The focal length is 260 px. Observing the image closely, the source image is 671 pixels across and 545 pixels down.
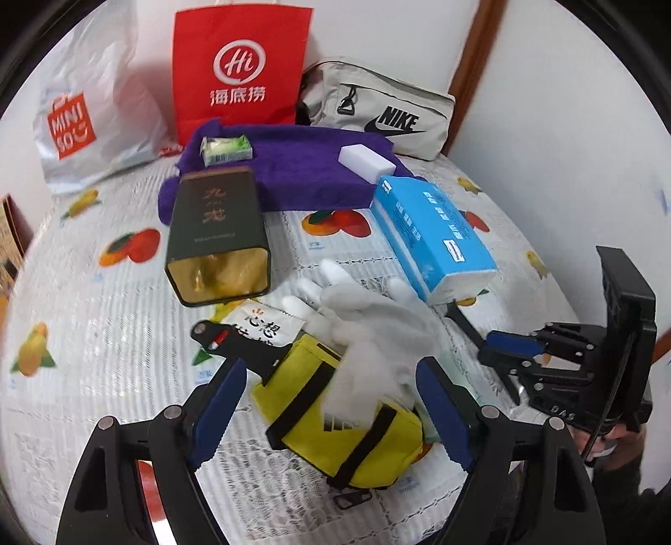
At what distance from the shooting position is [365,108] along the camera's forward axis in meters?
0.394

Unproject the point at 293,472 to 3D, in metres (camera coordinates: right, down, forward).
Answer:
(-0.026, 0.124, 0.143)

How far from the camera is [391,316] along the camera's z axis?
21.3 centimetres

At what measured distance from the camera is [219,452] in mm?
140

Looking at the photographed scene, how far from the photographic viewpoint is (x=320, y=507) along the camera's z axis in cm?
13.1

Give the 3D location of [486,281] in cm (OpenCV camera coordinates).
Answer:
(17.2, -1.1, 24.9)

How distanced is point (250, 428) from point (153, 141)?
0.442m

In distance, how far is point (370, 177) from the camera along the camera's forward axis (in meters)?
0.361

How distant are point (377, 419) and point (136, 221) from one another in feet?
1.081

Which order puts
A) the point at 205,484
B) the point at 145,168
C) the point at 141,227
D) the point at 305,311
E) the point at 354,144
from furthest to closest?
1. the point at 354,144
2. the point at 145,168
3. the point at 141,227
4. the point at 305,311
5. the point at 205,484

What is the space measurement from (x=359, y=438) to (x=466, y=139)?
82.7cm

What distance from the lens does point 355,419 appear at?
5.52 inches

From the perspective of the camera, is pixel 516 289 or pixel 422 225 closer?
pixel 422 225

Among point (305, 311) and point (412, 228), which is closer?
point (305, 311)

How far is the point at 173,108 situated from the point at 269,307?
42.9cm

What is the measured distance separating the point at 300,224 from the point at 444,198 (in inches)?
7.08

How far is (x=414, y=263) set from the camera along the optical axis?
25.1 centimetres

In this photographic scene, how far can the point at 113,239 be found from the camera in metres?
0.220

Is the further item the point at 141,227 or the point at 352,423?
the point at 141,227

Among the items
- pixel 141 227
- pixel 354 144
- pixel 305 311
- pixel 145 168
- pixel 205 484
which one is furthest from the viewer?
pixel 354 144

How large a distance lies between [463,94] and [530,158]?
0.283 m

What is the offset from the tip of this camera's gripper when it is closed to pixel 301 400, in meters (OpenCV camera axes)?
(-0.018, 0.030, 0.013)

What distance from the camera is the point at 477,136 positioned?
56.7cm

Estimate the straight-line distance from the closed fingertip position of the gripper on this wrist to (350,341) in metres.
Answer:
0.050

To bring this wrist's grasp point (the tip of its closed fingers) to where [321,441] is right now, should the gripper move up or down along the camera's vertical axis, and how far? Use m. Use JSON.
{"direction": "down", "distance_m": 0.054}

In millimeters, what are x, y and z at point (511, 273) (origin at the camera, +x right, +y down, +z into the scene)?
(279, -26, 328)

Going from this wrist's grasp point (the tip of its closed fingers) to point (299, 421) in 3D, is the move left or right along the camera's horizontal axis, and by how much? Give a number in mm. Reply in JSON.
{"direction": "left", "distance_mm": 18}
